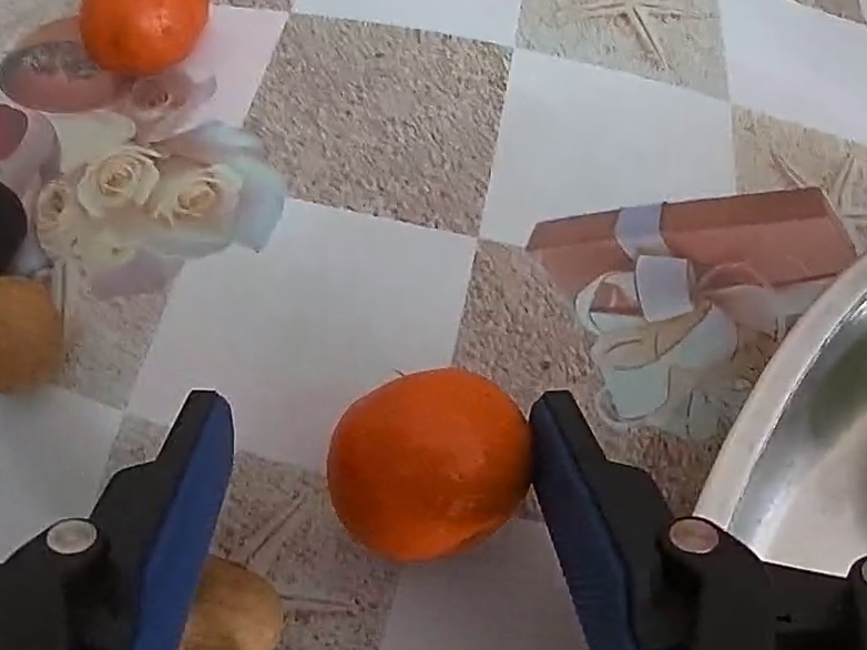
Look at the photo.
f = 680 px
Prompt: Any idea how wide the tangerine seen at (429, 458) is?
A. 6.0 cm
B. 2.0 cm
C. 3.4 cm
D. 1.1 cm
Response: C.

